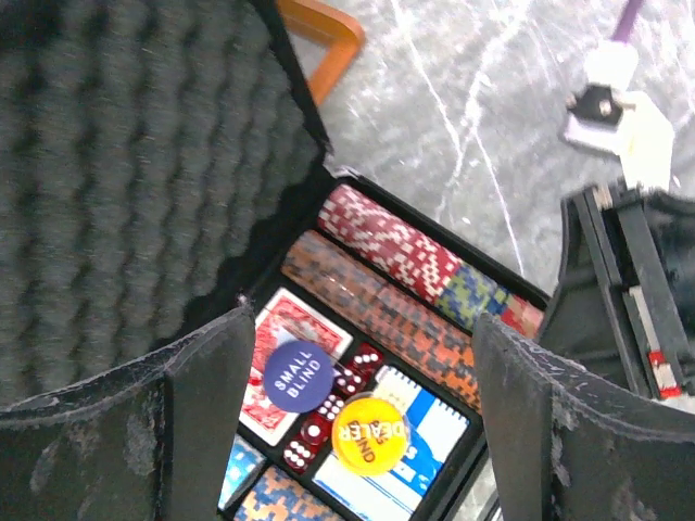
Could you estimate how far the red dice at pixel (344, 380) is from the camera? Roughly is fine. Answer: 32 centimeters
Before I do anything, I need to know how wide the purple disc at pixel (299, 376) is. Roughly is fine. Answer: 5 centimeters
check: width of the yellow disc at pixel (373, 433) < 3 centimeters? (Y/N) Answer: N
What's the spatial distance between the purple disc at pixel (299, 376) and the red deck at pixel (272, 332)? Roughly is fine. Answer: 4 centimeters
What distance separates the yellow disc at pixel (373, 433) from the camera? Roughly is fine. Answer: 30 centimeters
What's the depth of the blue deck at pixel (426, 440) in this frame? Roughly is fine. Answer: 31 centimeters
